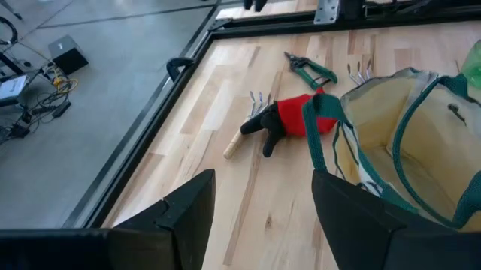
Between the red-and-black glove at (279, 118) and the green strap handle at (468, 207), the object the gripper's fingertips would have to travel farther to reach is the red-and-black glove.
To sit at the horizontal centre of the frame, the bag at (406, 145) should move left.
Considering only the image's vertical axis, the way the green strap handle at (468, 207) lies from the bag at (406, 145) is down.
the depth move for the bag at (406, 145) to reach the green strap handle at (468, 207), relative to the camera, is closer
